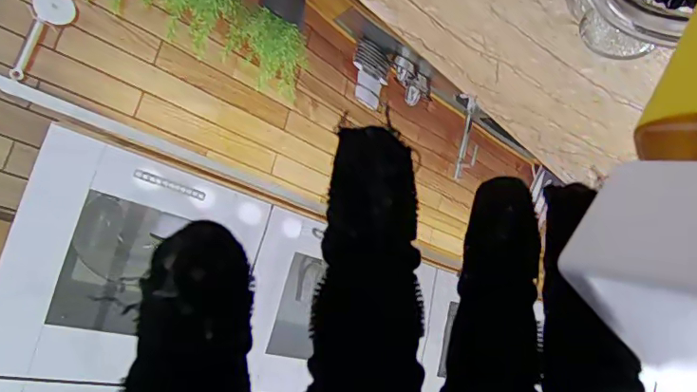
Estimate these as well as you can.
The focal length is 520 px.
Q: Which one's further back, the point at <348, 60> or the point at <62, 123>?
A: point at <348, 60>
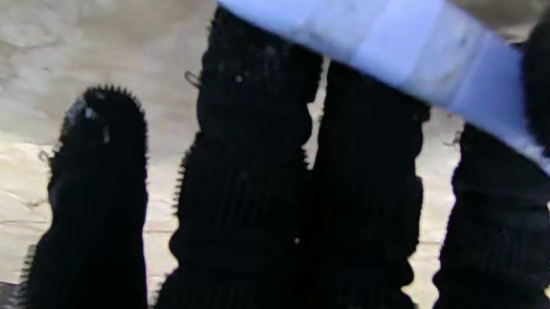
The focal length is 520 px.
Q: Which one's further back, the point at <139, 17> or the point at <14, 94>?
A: point at <14, 94>
